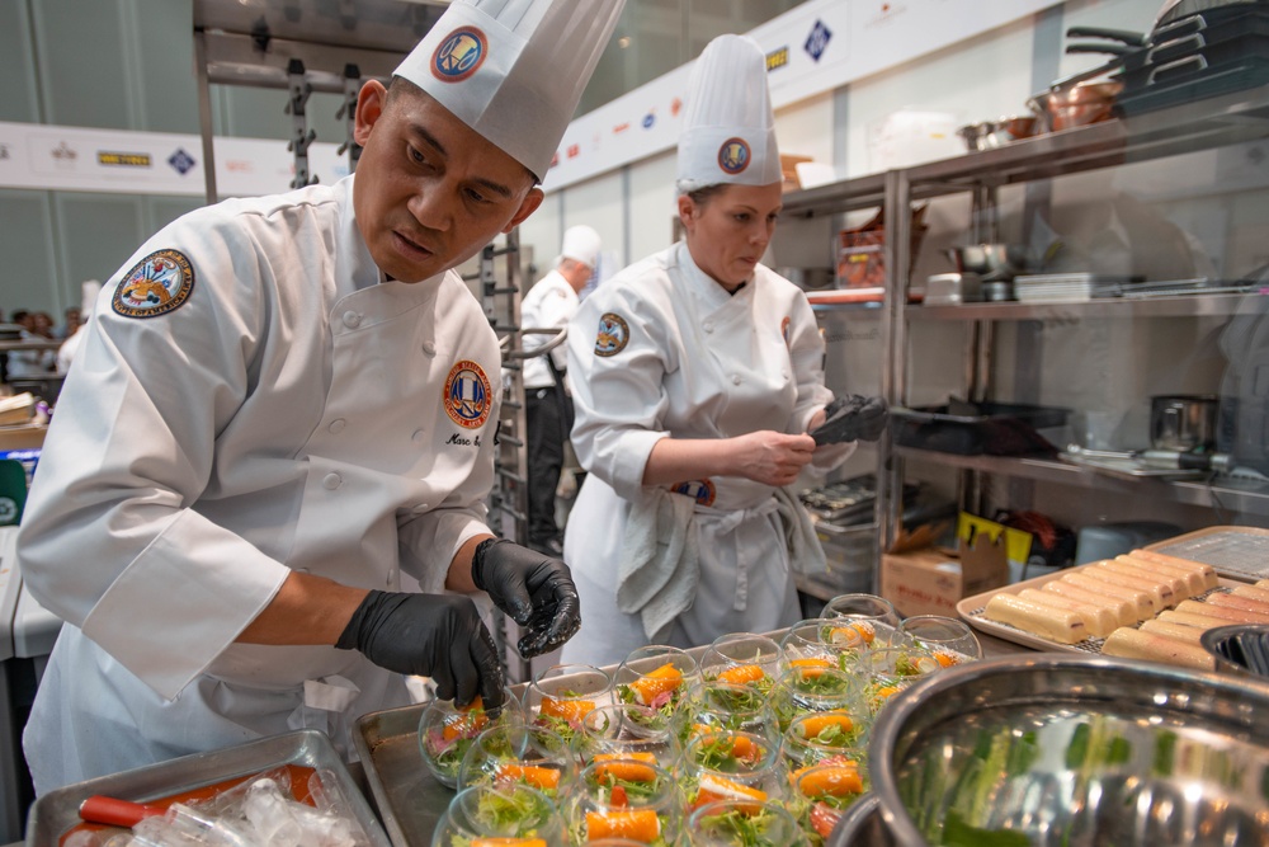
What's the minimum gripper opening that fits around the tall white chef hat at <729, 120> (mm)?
around 180 millimetres
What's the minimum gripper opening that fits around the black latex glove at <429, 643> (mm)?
around 98 millimetres
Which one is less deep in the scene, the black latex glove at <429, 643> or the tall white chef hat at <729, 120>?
the black latex glove
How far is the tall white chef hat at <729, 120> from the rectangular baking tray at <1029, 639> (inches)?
around 43.0 inches
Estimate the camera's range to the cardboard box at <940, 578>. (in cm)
around 278.5 centimetres
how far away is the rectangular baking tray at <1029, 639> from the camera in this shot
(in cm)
around 136.6 centimetres
